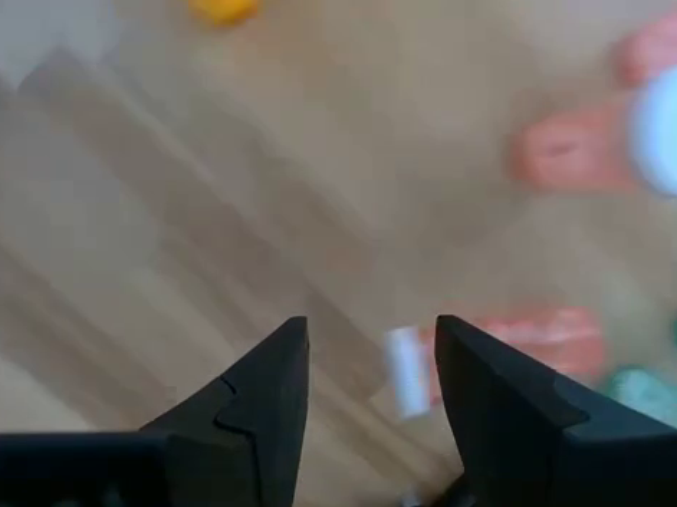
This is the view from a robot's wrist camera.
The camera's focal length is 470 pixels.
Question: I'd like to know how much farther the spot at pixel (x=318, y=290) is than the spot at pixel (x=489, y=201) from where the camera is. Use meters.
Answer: 0.143

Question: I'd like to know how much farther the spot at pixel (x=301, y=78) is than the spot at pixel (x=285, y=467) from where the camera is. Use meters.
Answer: 0.061

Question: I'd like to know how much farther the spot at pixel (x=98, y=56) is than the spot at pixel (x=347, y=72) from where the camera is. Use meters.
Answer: 0.124

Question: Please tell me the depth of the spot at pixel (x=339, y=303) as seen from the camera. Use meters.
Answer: 0.295

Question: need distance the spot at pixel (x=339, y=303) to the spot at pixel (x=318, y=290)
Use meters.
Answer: 0.016

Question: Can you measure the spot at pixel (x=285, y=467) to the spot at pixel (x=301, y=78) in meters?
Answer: 0.108

